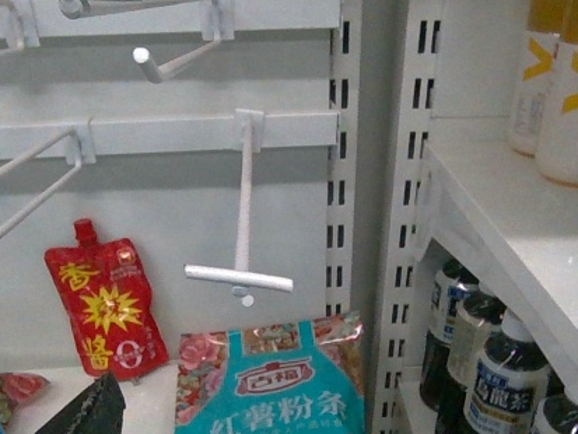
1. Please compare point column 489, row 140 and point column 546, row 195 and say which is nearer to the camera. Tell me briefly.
It's point column 546, row 195.
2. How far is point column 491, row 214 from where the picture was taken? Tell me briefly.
391 mm, roughly.
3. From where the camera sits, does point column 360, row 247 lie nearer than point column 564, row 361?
No
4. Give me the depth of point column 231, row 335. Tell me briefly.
Somewhere near 616 mm.
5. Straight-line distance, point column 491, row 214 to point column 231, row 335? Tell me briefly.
~332 mm
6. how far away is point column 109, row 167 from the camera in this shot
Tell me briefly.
The depth is 532 mm.
